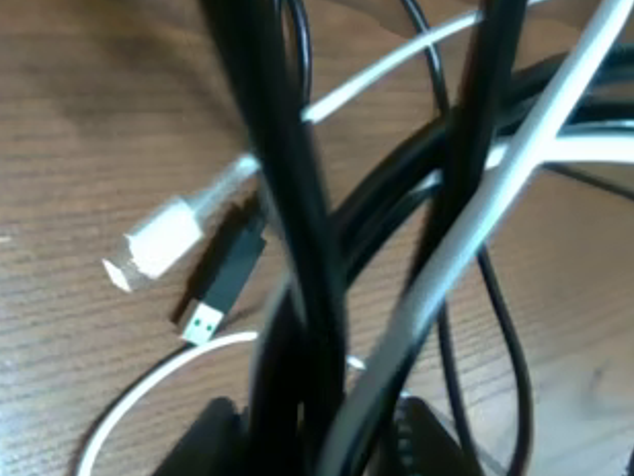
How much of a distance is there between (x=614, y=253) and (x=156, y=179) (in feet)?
0.991

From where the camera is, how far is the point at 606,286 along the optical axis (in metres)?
0.397

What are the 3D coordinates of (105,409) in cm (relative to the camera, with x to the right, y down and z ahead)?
(-6.3, 5.1, 20.2)

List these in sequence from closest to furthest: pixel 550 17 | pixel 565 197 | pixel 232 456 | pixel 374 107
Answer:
pixel 232 456 → pixel 374 107 → pixel 550 17 → pixel 565 197

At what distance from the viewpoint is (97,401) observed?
0.199 m

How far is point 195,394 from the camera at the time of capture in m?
0.223

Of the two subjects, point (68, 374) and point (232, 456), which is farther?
point (68, 374)

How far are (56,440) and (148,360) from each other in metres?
0.034

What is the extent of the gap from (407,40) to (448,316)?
12.6cm

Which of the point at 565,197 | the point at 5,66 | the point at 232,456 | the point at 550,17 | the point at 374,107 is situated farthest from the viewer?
the point at 565,197

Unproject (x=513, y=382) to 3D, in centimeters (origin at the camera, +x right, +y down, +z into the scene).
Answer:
(10.3, 7.5, 35.2)

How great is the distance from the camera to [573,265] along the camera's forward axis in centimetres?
36.7

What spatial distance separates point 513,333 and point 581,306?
2.63 inches

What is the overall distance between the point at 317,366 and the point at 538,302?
11.45 inches

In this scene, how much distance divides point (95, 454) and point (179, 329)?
4.4 centimetres

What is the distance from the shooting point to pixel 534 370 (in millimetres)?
364

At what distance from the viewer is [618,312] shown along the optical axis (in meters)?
0.418

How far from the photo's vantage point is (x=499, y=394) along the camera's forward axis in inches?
13.62

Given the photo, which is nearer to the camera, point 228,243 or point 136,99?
point 136,99

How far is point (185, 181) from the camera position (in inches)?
7.92

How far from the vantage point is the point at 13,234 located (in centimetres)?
17.2

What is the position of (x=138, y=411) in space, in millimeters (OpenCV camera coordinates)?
(-55, 53, 209)
